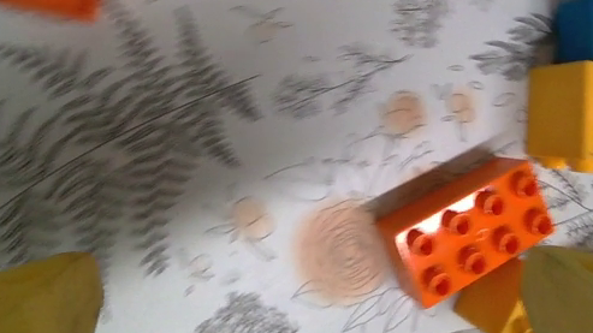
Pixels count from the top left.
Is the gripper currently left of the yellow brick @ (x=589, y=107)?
Yep.
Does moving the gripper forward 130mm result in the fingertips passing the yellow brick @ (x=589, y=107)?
Yep.
